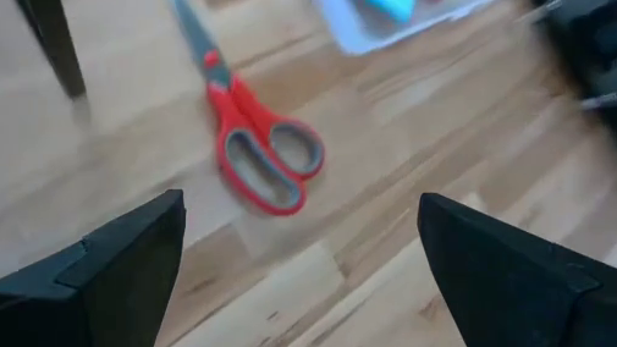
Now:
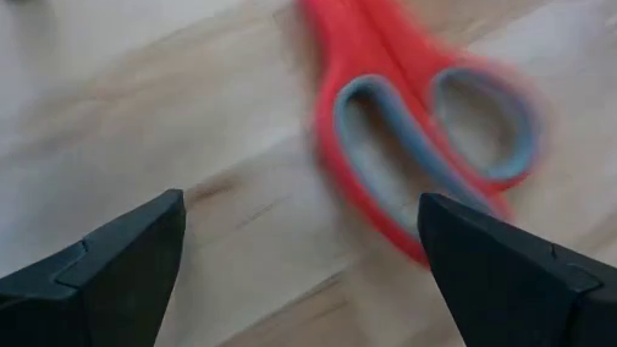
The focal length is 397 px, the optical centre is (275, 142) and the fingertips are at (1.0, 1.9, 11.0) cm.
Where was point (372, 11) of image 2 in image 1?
[240, 98]
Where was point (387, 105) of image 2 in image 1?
[250, 141]
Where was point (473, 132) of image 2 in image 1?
[291, 152]
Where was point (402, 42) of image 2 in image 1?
[255, 112]
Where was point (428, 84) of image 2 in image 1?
[267, 131]
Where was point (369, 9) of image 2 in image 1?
[239, 97]
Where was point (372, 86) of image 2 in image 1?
[241, 132]
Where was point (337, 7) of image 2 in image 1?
[224, 97]
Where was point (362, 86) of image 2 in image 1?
[237, 132]
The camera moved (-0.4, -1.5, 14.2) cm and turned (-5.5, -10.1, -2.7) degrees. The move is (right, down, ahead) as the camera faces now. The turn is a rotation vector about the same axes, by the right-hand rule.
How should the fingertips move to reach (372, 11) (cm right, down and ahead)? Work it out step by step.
Match in image 1: (240, 98)
Lens distortion: small
With the camera's turn undone = (240, 98) rotated by (5.5, 10.1, 2.7) degrees = (313, 59)
Shift in x = 313 − 372 = -59 px
Pixels from centre = 313 − 275 = 38 px
Depth = (focal length × move right − pixels from centre × move ahead) ÷ shift = (397 × (-0.4) − 38 × 14.2) ÷ (-59) = (-158.8 − 539.6) ÷ (-59) = -698.4 ÷ (-59) = 11.8 cm
Right of the camera = (x − centre x) × depth ÷ focal length = (372 − 275) × 11.8 ÷ 397 = 2.9 cm
Down from the camera = (y − centre y) × depth ÷ focal length = (11 − 142) × 11.8 ÷ 397 = -3.9 cm
Offset = (right, down, depth) − fingertips = (2.9, -3.9, 11.8) − (1.0, 1.9, 11.0) = (1.9, -5.8, 0.8) cm
Would the fingertips close on that exact spot? no
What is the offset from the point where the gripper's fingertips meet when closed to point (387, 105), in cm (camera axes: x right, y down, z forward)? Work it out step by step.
Match in image 1: (250, 141)
Lens distortion: small
With the camera's turn undone = (250, 141) rotated by (5.5, 10.1, 2.7) degrees = (321, 103)
Shift in x = 321 − 387 = -66 px
Pixels from centre = 321 − 275 = 46 px
Depth = (focal length × move right − pixels from centre × move ahead) ÷ shift = (397 × (-0.4) − 46 × 14.2) ÷ (-66) = (-158.8 − 653.2) ÷ (-66) = -812 ÷ (-66) = 12.3 cm
Right of the camera = (x − centre x) × depth ÷ focal length = (387 − 275) × 12.3 ÷ 397 = 3.5 cm
Down from the camera = (y − centre y) × depth ÷ focal length = (105 − 142) × 12.3 ÷ 397 = -1.1 cm
Offset = (right, down, depth) − fingertips = (3.5, -1.1, 12.3) − (1.0, 1.9, 11.0) = (2.5, -3.0, 1.3) cm
Would the fingertips close on that exact spot? no
